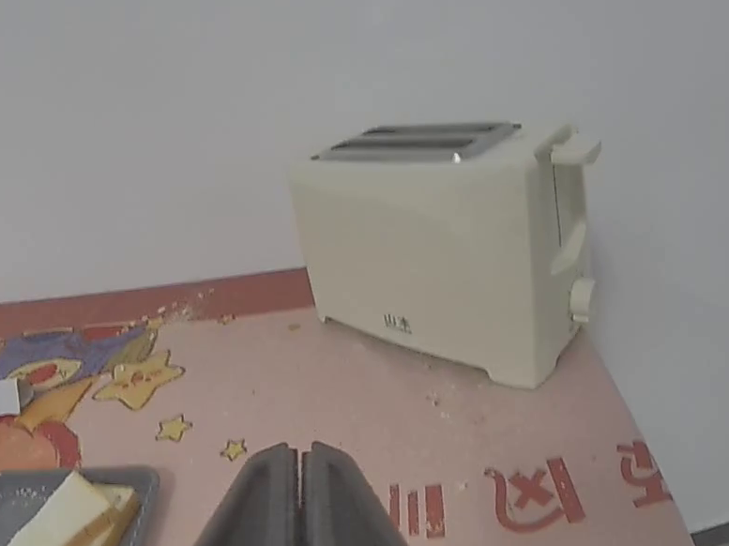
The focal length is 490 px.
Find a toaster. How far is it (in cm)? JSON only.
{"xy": [439, 234], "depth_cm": 31.9}
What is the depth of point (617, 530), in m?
0.193
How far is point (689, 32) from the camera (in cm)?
41.6
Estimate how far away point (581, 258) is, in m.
0.329
